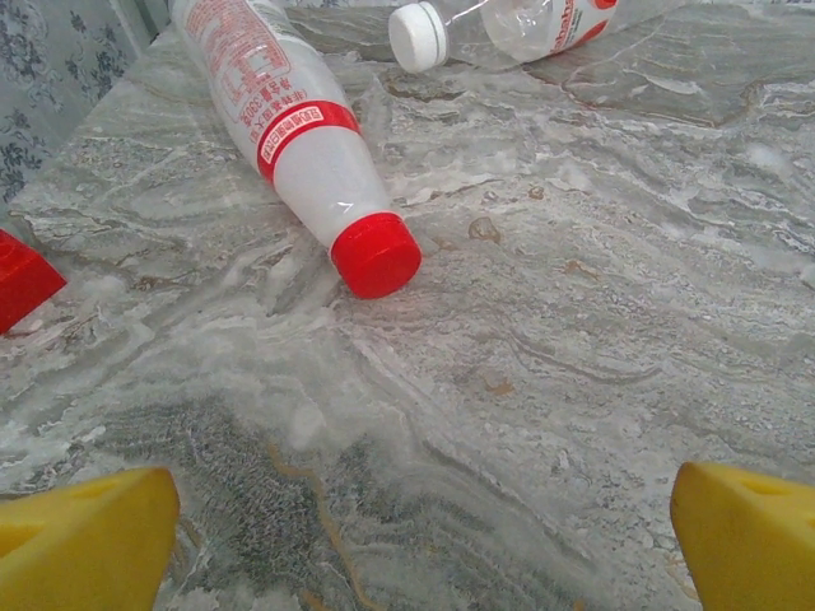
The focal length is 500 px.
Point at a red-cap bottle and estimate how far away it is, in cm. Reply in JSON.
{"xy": [294, 127], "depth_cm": 19.2}
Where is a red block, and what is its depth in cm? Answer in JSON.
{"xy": [19, 281], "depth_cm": 19.6}
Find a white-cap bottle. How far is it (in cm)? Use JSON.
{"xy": [510, 26], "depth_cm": 26.4}
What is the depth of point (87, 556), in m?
0.070
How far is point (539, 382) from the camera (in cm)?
16.9
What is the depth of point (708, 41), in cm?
30.0
